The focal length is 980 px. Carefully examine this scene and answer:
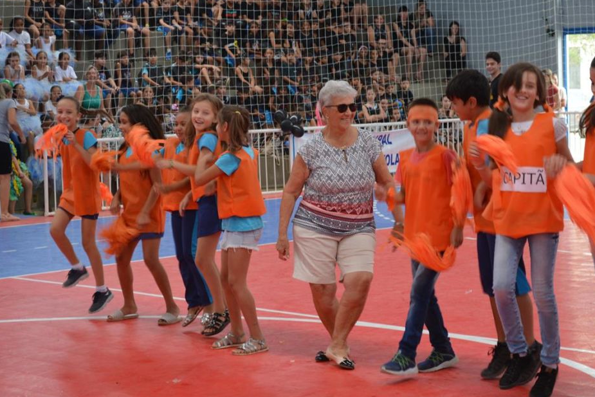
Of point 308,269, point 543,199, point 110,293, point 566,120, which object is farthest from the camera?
point 566,120

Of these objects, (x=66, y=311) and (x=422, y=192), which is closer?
(x=422, y=192)

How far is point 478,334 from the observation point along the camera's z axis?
6.65 metres

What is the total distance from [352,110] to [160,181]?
6.81 ft

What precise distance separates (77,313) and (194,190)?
178 centimetres

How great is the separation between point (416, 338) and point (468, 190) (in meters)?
0.90

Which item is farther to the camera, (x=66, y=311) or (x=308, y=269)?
(x=66, y=311)

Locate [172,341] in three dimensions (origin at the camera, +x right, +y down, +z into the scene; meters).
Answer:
(-0.87, 0.99, 6.86)

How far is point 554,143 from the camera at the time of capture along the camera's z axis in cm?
504

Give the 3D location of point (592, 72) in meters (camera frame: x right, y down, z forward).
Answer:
(1.54, -0.66, 5.06)

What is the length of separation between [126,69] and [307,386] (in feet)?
43.6

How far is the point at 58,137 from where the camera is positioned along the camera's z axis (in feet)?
25.7

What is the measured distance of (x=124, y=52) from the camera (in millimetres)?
18463

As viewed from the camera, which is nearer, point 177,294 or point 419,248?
point 419,248

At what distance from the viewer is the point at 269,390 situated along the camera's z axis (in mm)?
5510

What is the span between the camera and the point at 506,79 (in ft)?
17.0

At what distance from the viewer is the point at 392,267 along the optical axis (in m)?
9.57

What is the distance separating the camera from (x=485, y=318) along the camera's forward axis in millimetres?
7100

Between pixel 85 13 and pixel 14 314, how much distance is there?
457 inches

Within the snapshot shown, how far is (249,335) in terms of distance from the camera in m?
6.75

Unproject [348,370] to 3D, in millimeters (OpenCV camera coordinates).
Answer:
(305, 1033, 5873)

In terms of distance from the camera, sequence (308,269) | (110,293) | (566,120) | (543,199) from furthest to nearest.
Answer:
(566,120) → (110,293) → (308,269) → (543,199)

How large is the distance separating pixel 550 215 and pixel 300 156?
1.70 meters
